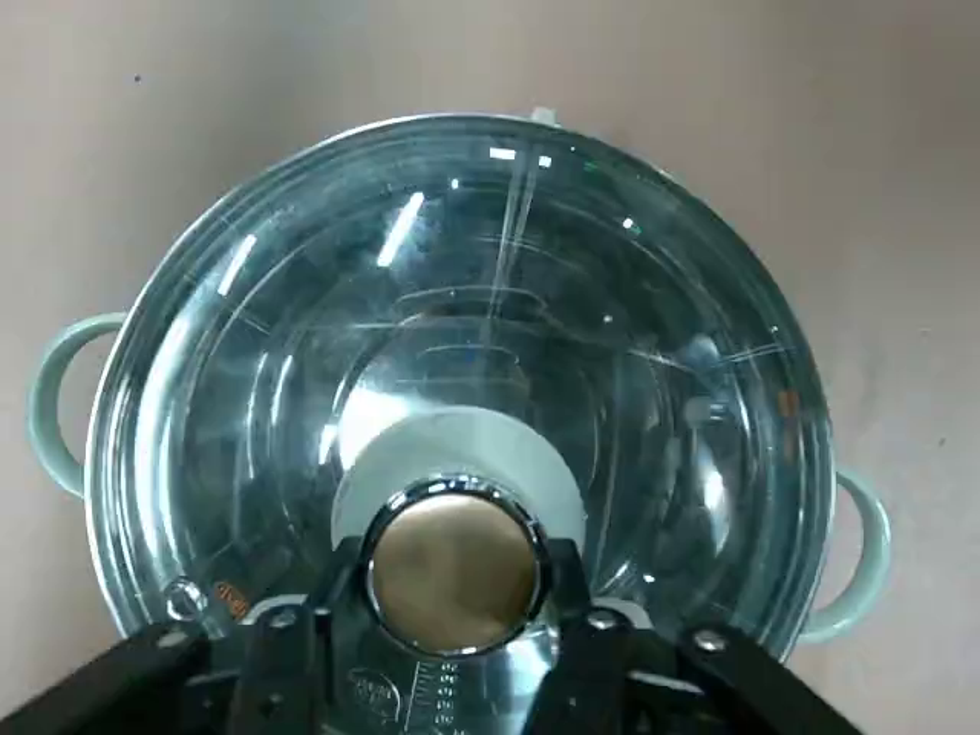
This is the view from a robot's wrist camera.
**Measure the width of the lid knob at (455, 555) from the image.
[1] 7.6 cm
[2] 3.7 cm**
2

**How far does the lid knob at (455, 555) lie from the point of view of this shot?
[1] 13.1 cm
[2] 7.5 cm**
1

